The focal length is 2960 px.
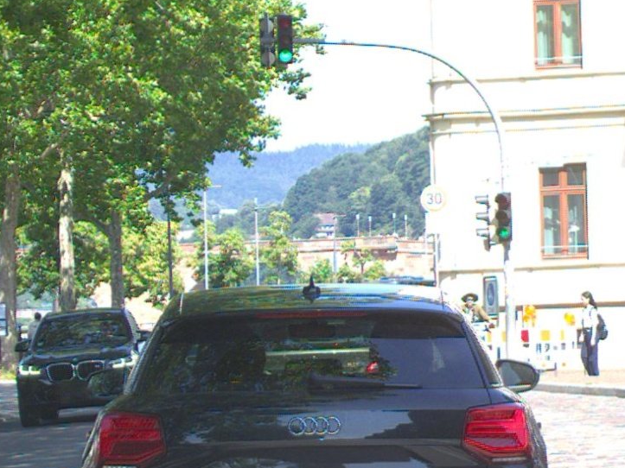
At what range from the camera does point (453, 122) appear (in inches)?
2574

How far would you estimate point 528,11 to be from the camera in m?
65.0

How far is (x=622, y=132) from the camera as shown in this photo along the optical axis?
64.6 meters

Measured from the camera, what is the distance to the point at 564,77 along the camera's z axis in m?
64.8

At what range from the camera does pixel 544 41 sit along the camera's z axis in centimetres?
6497

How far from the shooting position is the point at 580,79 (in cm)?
6478

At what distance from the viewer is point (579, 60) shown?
64976 millimetres
